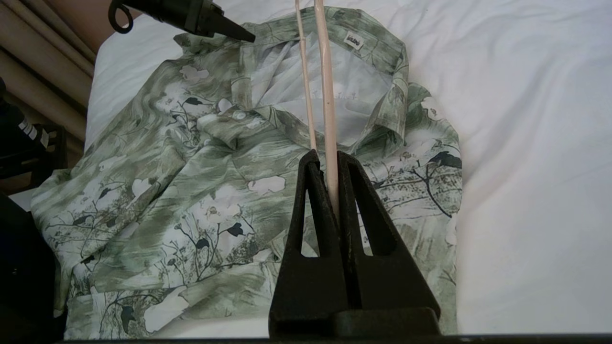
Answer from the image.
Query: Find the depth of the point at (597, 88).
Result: approximately 10.2 inches
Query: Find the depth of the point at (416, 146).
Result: approximately 11.1 inches
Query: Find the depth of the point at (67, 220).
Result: approximately 15.6 inches
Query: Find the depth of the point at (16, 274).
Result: approximately 14.0 inches
